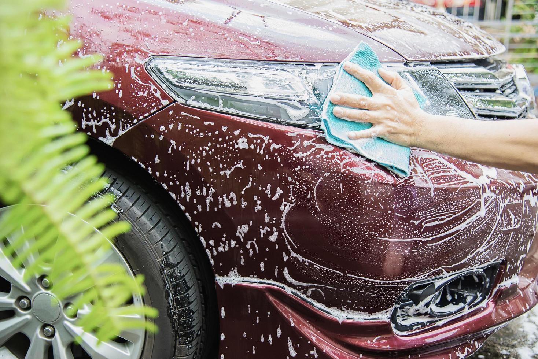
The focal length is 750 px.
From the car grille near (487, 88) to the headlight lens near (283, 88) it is 0.53 m.
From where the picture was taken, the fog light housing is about 1.50 m away.
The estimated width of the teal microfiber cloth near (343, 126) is 0.18 m.
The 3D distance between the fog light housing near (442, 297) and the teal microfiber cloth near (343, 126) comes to 0.43 m.
